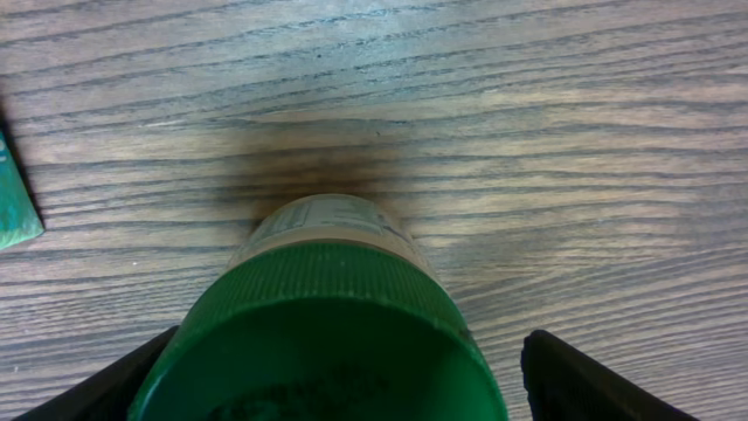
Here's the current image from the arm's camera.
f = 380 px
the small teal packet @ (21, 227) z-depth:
5 inches
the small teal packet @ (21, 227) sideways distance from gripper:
left by 4 inches
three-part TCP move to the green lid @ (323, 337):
left by 0 inches, then up by 1 inch, then back by 1 inch
